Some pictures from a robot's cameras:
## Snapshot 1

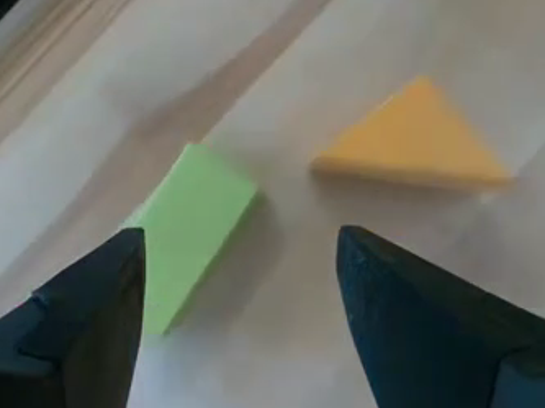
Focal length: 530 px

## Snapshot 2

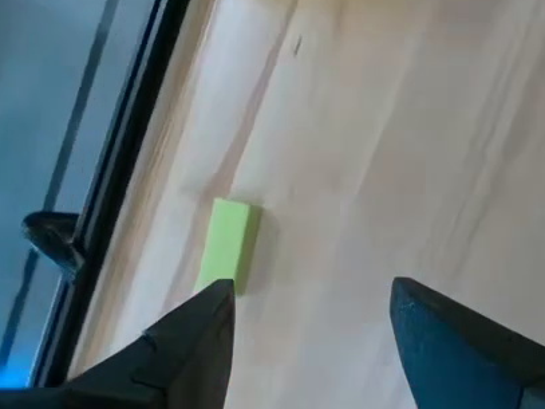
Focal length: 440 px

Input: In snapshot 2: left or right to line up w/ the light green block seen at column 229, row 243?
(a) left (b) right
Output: a
